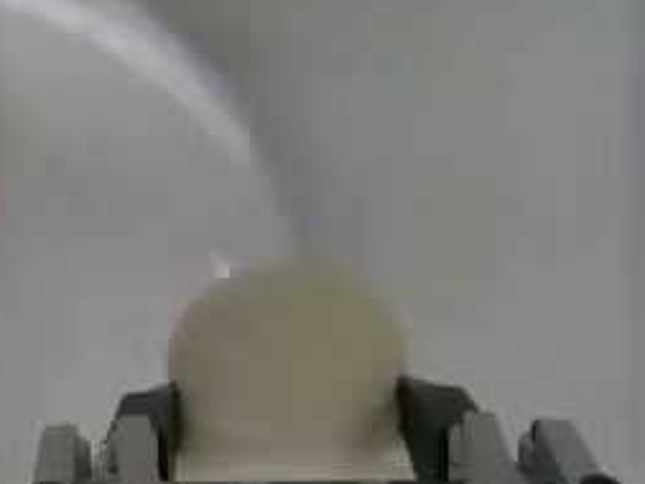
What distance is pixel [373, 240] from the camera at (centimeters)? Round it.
about 37 cm
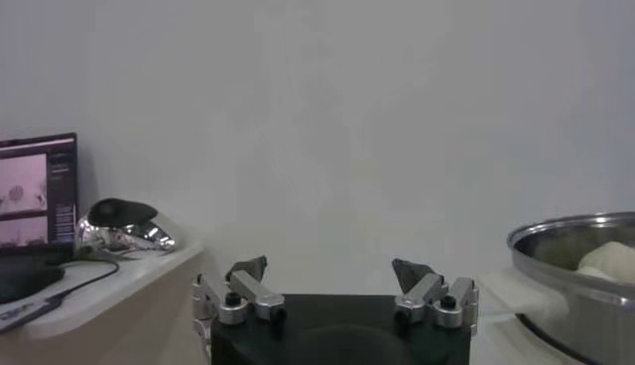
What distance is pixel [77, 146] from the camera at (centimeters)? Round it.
about 69 cm
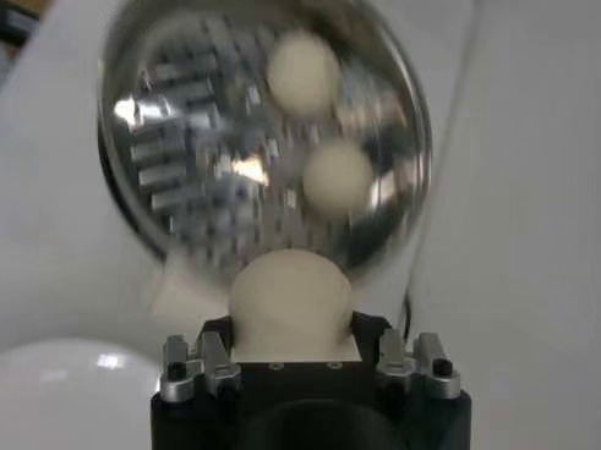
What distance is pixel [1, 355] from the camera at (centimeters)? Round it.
about 38 cm
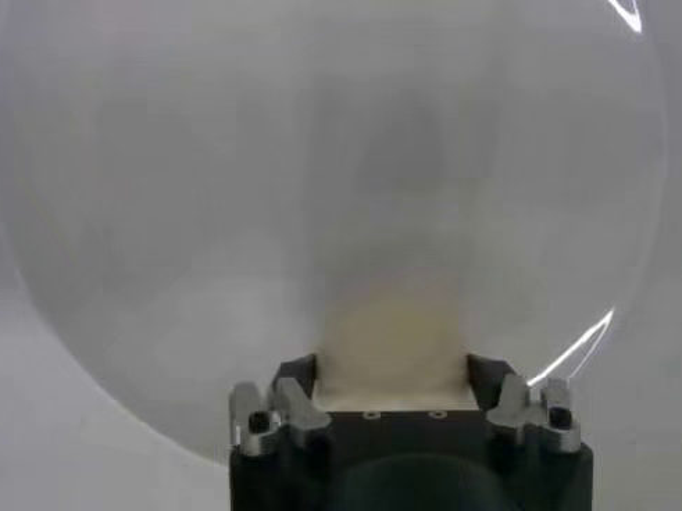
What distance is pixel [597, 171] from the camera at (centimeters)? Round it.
about 24 cm
